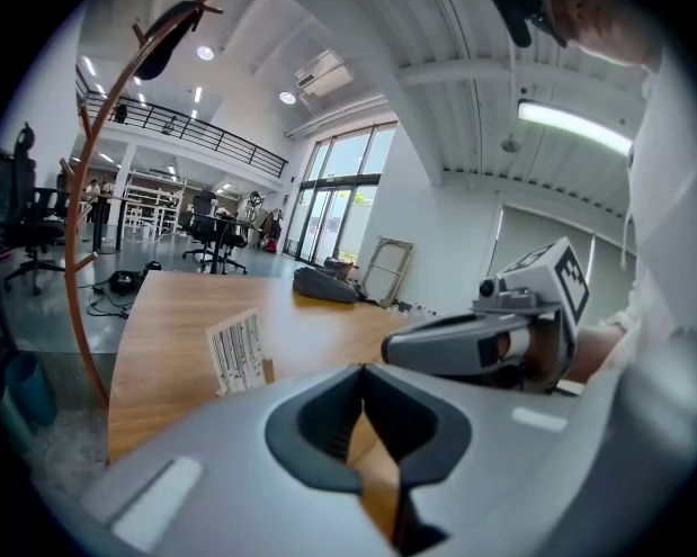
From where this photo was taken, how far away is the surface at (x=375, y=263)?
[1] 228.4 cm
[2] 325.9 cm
[2] 325.9 cm
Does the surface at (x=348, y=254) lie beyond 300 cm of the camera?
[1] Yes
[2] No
[1] Yes
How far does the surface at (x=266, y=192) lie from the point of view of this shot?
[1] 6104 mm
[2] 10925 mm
[1] 6104 mm
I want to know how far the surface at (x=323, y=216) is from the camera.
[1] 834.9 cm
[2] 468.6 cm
[2] 468.6 cm
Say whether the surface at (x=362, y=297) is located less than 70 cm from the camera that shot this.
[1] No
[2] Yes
[1] No
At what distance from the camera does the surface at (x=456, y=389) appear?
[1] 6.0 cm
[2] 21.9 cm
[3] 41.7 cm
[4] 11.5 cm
[1] 6.0 cm
